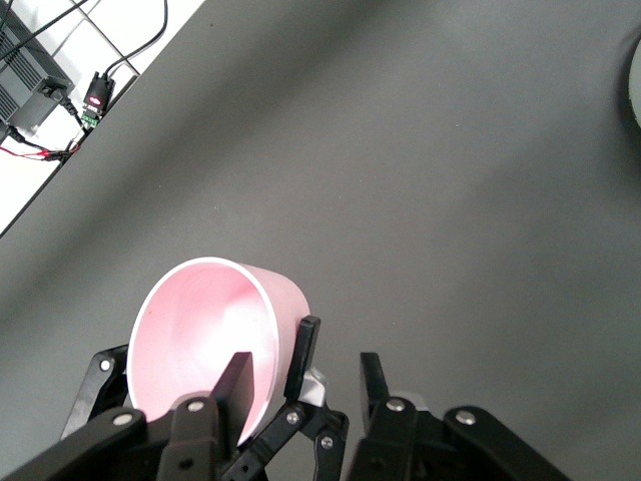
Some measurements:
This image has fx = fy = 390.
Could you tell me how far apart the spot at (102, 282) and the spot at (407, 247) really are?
Looks like 54.9 centimetres.
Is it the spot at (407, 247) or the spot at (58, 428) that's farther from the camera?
The spot at (58, 428) is more distant.
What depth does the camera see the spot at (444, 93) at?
57.1 centimetres, roughly.
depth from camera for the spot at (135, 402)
The camera is 19.4 centimetres from the spot at (135, 402).
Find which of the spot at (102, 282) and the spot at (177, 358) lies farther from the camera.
The spot at (102, 282), it's more distant.
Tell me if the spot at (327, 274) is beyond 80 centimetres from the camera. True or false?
False
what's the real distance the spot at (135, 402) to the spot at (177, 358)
The distance is about 3.3 centimetres.
